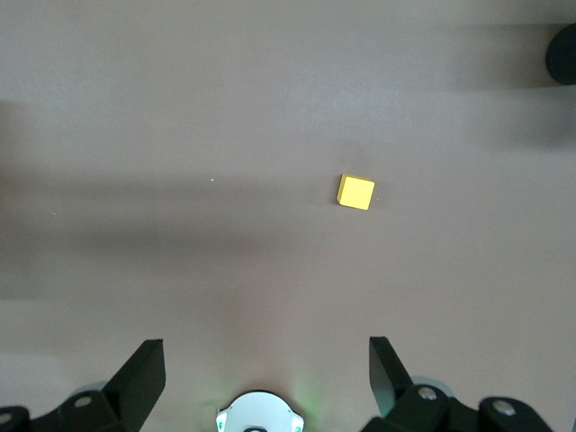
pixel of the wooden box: wooden box not found
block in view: yes
